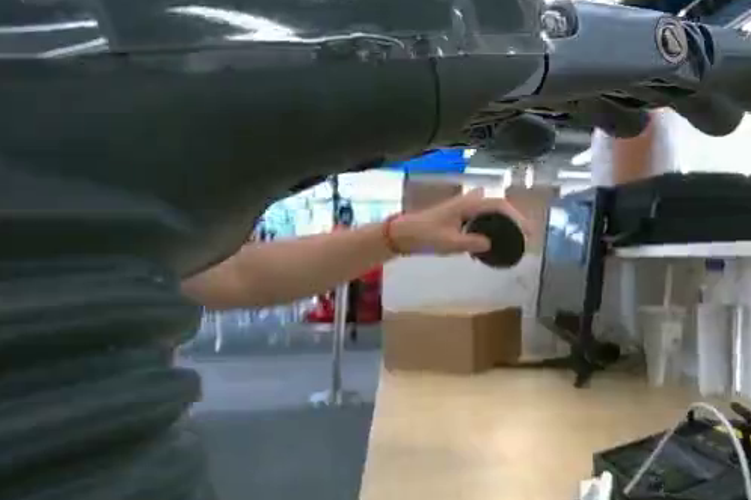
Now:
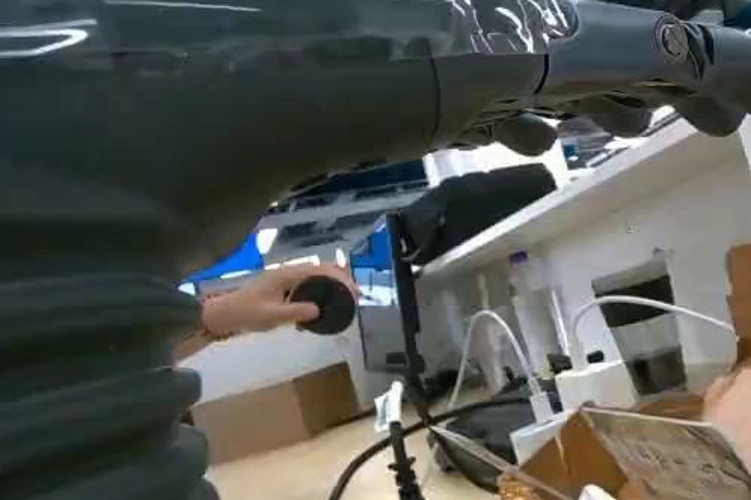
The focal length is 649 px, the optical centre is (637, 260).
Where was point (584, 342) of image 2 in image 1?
out of view
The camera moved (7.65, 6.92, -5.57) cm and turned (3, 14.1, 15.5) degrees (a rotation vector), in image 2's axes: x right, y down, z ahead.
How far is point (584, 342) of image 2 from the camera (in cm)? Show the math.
Same point in image 1: out of view, so can't triangulate
Estimated depth ~ 108.2 cm
